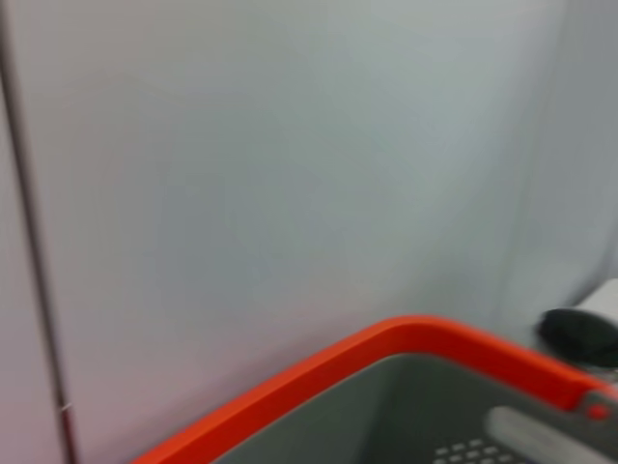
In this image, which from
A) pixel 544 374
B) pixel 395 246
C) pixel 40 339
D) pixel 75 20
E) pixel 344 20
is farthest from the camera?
pixel 395 246

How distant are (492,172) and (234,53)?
288 millimetres

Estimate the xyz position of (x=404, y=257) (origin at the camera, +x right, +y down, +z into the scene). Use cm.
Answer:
(7.1, 1.5, 41.3)

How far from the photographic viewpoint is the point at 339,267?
361 millimetres

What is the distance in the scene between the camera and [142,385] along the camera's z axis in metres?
0.283

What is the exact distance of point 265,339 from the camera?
0.336m

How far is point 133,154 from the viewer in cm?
23.3

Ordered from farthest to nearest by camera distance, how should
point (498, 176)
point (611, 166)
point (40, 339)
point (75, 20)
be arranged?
point (611, 166)
point (498, 176)
point (40, 339)
point (75, 20)

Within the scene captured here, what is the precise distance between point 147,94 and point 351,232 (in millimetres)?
164

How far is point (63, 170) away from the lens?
0.215 metres

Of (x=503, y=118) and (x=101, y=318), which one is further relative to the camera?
(x=503, y=118)

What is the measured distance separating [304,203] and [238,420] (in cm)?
11.8

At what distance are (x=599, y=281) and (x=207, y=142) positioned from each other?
2.436ft

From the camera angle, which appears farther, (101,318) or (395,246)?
(395,246)

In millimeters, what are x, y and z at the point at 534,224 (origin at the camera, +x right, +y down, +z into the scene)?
(232, -12, 592)

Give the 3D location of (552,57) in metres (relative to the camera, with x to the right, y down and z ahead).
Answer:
(0.199, -0.142, 0.473)

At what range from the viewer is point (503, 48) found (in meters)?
0.403

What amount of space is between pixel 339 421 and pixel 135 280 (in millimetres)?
178

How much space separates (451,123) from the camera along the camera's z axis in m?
0.391

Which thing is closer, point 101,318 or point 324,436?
point 101,318

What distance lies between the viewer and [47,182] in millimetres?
213

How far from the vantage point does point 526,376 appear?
0.346 metres

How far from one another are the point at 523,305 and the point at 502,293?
0.076 m
